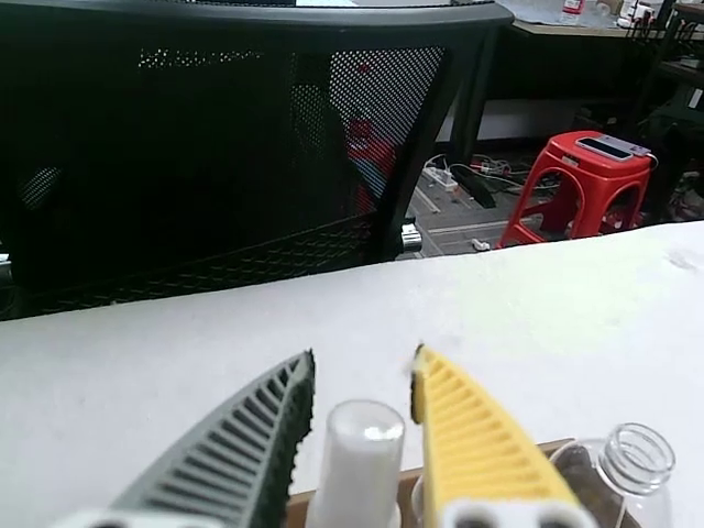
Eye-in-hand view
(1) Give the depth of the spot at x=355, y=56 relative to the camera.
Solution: 39.5 cm
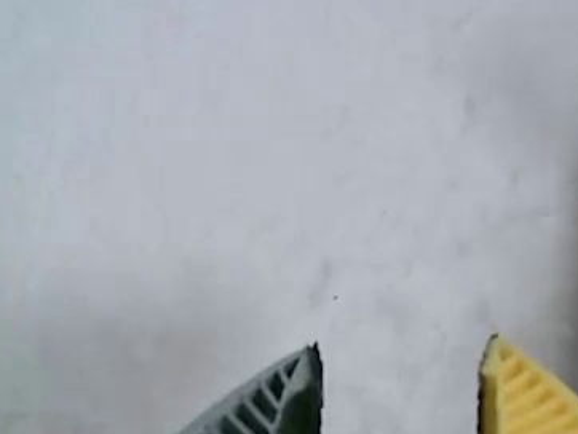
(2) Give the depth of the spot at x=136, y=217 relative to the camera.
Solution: 23.2 cm
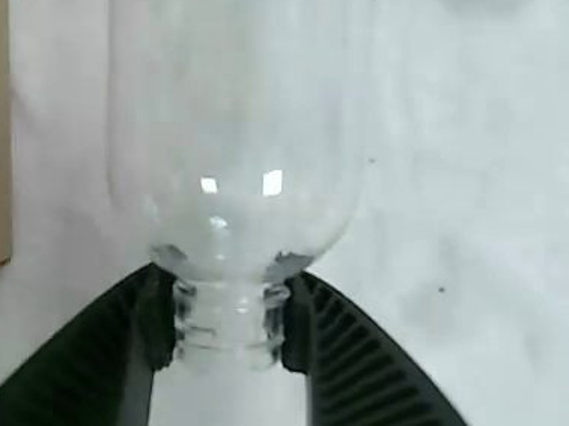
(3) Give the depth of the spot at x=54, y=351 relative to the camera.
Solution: 10.8 cm
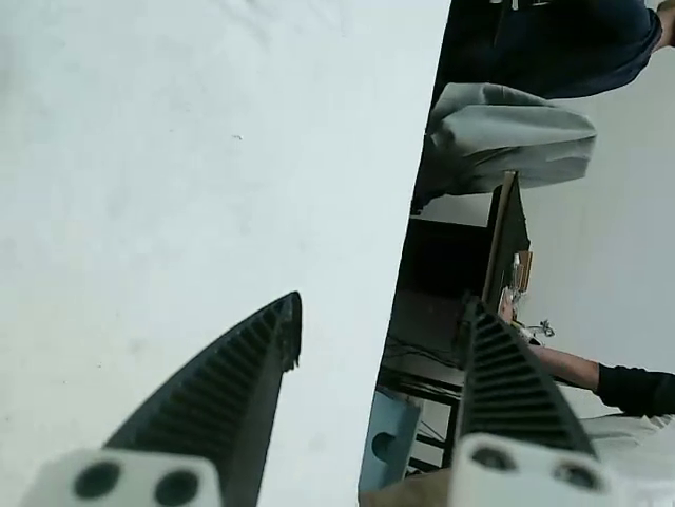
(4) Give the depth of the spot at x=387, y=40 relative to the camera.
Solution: 36.6 cm
